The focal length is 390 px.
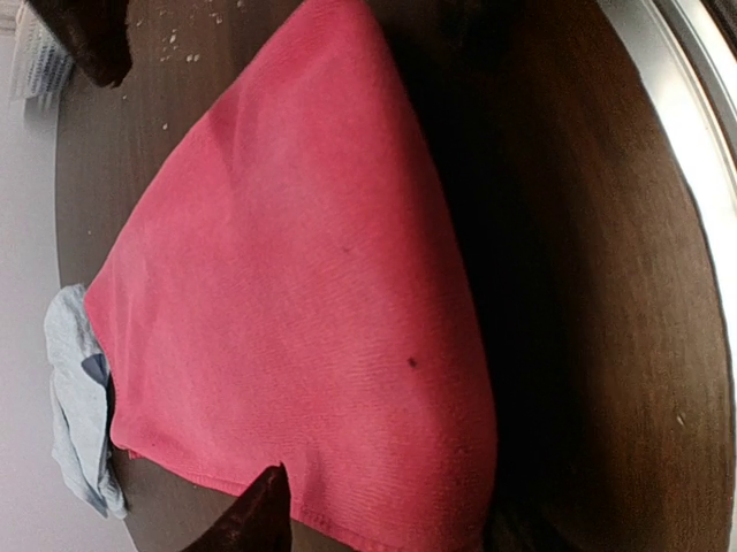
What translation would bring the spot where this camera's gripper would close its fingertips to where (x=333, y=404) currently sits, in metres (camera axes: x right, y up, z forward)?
(-0.013, 0.023, 0.002)

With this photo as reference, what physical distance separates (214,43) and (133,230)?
10.3 cm

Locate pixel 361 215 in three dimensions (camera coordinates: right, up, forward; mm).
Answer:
(-4, 15, 80)

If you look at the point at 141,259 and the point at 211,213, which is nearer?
the point at 211,213

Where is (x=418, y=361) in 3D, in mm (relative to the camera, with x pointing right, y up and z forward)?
(8, -14, 74)

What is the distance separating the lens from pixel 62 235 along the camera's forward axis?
0.433 meters

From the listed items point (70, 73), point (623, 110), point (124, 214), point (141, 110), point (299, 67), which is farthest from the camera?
point (70, 73)

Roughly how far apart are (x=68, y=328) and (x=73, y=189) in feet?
0.690

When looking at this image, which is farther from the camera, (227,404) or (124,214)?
(124,214)

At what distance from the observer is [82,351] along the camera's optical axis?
0.859 ft

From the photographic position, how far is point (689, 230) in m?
0.061

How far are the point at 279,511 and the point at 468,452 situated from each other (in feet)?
0.164

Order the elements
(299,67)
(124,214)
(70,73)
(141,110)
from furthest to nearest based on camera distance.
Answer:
(70,73) > (124,214) > (141,110) > (299,67)

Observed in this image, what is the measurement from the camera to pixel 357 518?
0.284ft

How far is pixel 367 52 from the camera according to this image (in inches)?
3.11

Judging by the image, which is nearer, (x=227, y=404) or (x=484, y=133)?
(x=484, y=133)

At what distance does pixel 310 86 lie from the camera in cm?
8.8

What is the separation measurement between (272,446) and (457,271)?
0.293 ft

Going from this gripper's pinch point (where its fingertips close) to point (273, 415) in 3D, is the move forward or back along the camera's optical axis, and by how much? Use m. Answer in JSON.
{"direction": "forward", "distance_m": 0.027}

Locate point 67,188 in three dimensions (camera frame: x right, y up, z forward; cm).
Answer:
(-42.7, 13.7, 40.0)

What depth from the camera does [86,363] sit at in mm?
273

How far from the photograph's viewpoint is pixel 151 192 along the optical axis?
15.3 cm

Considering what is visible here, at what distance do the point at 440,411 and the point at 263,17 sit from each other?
0.160 m

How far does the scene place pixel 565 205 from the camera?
0.252 feet

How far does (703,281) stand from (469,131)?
6.4cm

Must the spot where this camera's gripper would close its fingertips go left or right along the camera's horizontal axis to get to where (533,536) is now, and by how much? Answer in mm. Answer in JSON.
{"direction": "right", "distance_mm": 28}

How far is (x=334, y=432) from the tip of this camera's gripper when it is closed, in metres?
0.020
